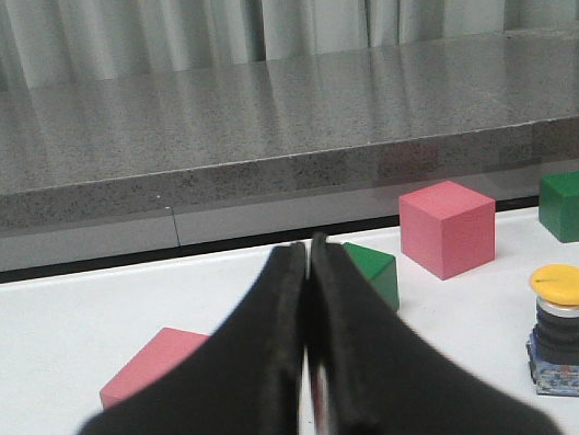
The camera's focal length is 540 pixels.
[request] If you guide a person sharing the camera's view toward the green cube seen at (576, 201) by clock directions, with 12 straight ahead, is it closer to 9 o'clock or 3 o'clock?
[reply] 3 o'clock
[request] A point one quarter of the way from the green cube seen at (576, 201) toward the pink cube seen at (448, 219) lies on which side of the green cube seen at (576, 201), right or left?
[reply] left
